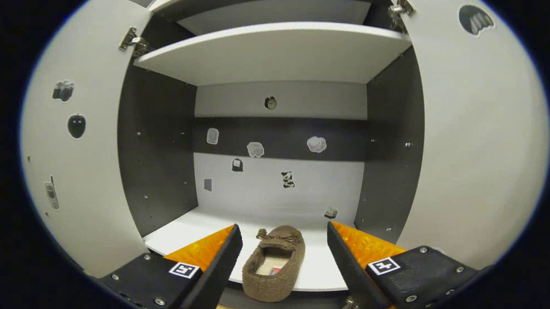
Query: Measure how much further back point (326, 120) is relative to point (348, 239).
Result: 34.9 centimetres
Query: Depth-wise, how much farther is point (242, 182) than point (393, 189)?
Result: 27.7 centimetres
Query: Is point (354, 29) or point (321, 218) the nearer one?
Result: point (354, 29)
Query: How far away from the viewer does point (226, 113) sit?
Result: 50.9 centimetres
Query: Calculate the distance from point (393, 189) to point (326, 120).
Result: 28.0 centimetres
